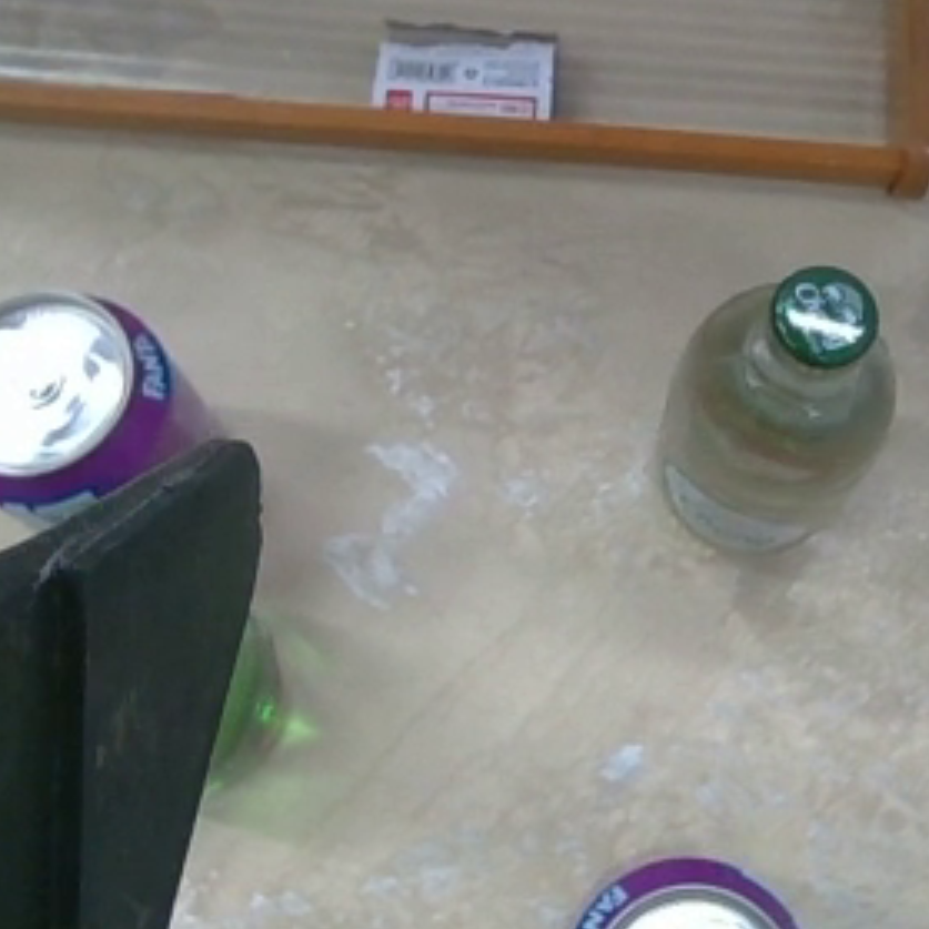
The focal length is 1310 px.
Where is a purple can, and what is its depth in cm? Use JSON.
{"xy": [61, 401], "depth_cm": 36.0}
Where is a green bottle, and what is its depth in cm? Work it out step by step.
Location: (780, 404)
Endpoints: (681, 359), (875, 456)
Size in pixels = √((875 - 681)² + (456 - 359)²) = 217 px
True size ≈ 6.1 cm
Distance = focal length × true size / size in pixels = 1310 × 6.1 / 217 = 36.8 cm
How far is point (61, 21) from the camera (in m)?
0.53
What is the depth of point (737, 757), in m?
0.45
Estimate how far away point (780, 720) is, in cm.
45.3
